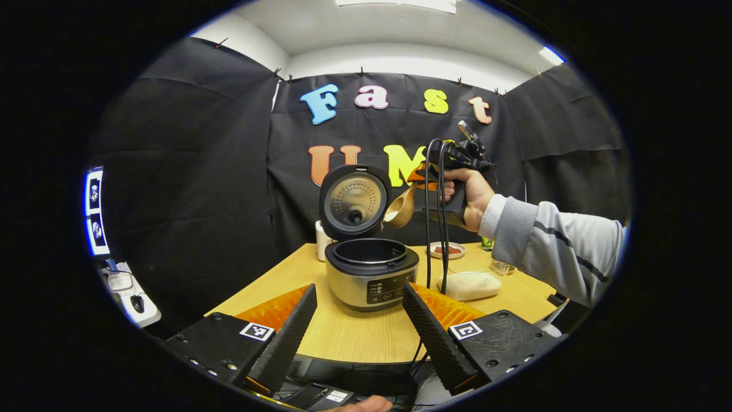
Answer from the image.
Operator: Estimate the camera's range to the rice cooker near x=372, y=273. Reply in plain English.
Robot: In this image, the depth of the rice cooker near x=372, y=273 is roughly 36.7 cm.
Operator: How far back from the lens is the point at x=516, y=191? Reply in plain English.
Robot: Along the camera's viewing axis, the point at x=516, y=191 is 89.2 cm out.
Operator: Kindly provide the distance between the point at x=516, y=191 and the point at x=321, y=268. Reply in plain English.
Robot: The 3D distance between the point at x=516, y=191 and the point at x=321, y=268 comes to 125.9 cm.
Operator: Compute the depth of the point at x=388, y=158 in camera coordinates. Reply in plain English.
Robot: From the lens, the point at x=388, y=158 is about 108.4 cm away.
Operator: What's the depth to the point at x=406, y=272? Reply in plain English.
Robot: The estimated depth of the point at x=406, y=272 from the camera is 39.0 cm.
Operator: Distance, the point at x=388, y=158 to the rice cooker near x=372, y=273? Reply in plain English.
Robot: The rice cooker near x=372, y=273 lies at a distance from the point at x=388, y=158 of about 88.8 cm.
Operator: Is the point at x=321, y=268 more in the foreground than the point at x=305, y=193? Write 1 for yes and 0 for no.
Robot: 1
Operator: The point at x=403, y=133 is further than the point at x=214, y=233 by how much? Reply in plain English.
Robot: The point at x=403, y=133 is more remote from the camera than the point at x=214, y=233 by 37.8 cm.
